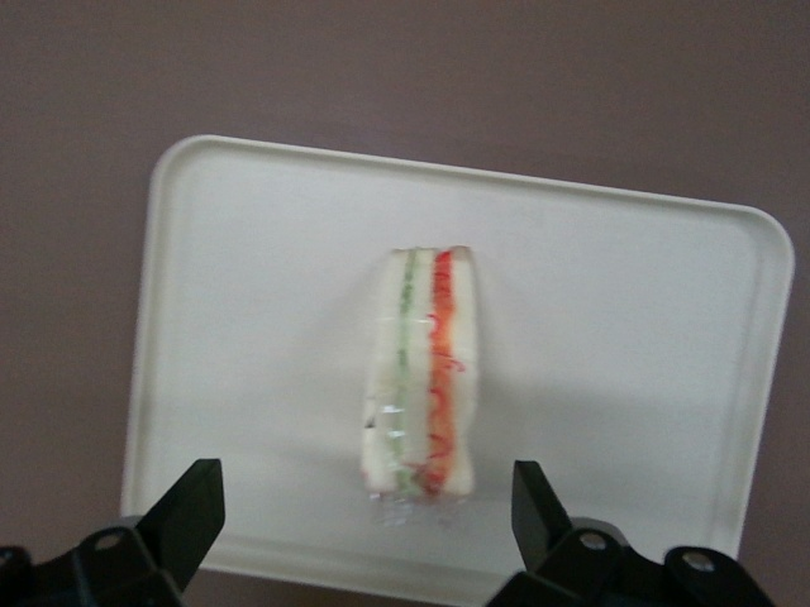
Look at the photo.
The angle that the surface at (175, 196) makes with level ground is 3 deg.
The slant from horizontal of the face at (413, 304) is 32 deg.
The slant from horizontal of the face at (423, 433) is 6 deg.
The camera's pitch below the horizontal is 86 deg.
